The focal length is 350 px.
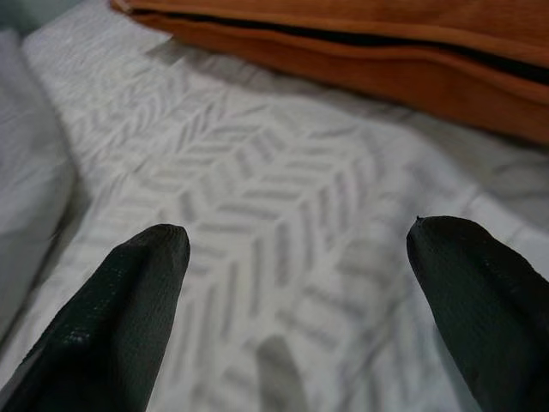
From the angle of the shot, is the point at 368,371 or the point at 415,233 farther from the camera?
the point at 368,371

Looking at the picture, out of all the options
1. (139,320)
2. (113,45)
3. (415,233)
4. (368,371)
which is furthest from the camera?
(113,45)

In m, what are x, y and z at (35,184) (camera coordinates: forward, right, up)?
(0.215, -0.153, 0.013)

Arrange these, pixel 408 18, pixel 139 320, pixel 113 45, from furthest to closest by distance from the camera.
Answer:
pixel 113 45 > pixel 408 18 > pixel 139 320

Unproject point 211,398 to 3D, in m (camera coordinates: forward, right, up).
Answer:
(0.129, -0.025, -0.073)

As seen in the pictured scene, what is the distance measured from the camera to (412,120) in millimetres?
191

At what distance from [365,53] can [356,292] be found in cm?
12.9

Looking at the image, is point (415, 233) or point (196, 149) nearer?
point (415, 233)

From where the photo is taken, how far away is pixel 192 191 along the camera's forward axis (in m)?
0.203

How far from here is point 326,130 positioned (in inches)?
8.05

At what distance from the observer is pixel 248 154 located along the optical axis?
0.211 meters

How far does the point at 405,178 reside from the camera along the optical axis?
0.168 metres

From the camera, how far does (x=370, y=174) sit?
175mm

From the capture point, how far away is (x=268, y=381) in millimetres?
128

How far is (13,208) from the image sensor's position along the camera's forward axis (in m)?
0.202

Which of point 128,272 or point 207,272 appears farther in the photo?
point 207,272

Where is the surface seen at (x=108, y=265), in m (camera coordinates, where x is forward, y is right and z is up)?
(0.071, -0.035, -0.012)

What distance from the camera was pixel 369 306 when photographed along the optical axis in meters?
0.135

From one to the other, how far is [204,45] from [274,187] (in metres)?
0.206

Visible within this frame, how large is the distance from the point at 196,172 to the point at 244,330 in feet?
0.353

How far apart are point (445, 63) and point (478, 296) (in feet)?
0.416

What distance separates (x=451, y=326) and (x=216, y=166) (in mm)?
162

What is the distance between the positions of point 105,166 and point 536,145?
260 mm
